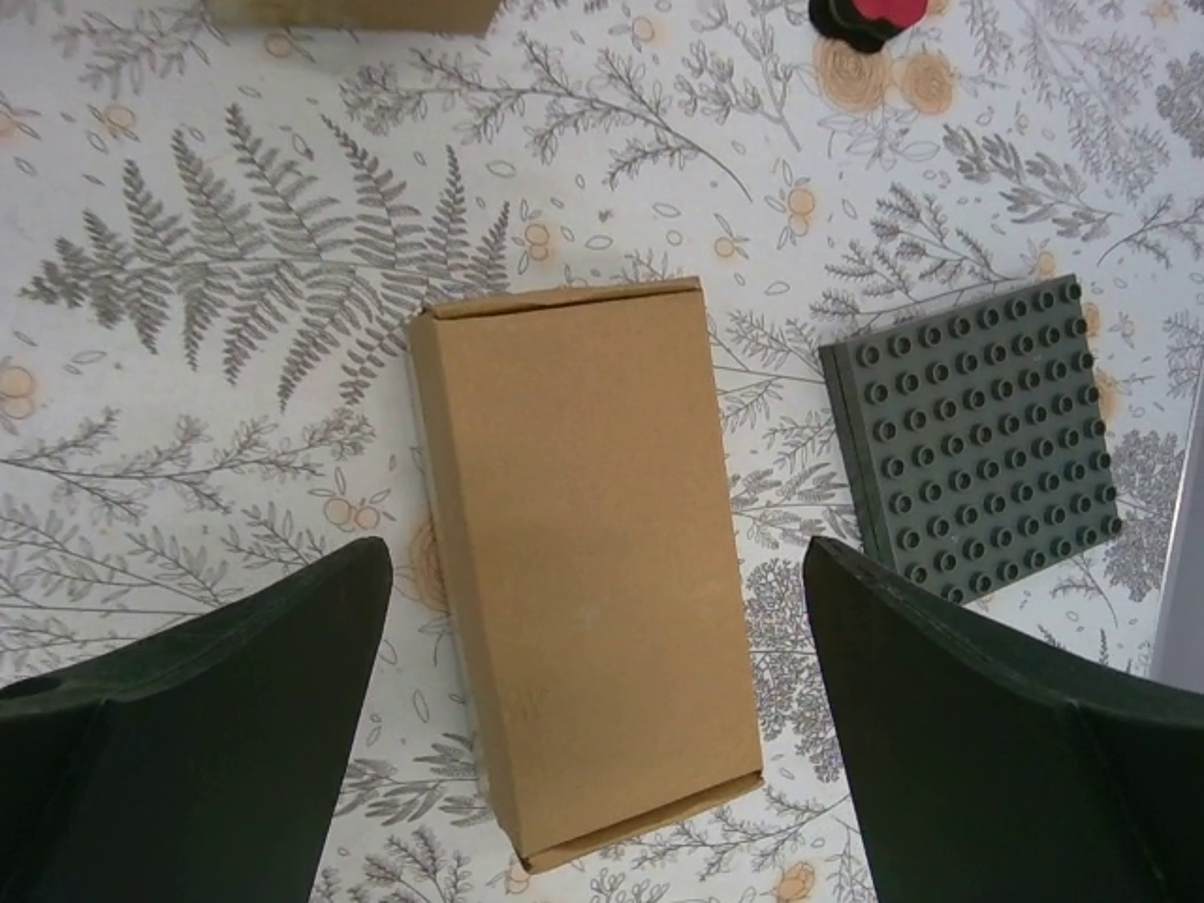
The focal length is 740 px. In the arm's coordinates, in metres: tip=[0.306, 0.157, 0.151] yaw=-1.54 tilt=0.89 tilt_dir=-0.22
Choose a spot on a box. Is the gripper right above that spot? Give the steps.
Box: pixel (567, 399)
Going straight down, the gripper lands at: (519, 517)
Error right in the picture ≈ 0.015 m
Error up in the picture ≈ 0.037 m
Picture right, in the arm's axes = (cos(yaw), sin(yaw)) = (cos(-1.54), sin(-1.54)) = (0.031, -1.000)
Picture up, in the arm's axes = (-sin(yaw), cos(yaw)) = (1.000, 0.031)
Move = error right × picture right + error up × picture up = 0.015 × (0.031, -1.000) + 0.037 × (1.000, 0.031) = (0.037, -0.014) m
Target = tip + move = (0.306, 0.157) + (0.037, -0.014) = (0.343, 0.143) m
Length of the move = √(0.037² + (-0.014)²) = 0.040 m
Lined up (within 0.02 m)? 0.040 ≥ 0.02, so no
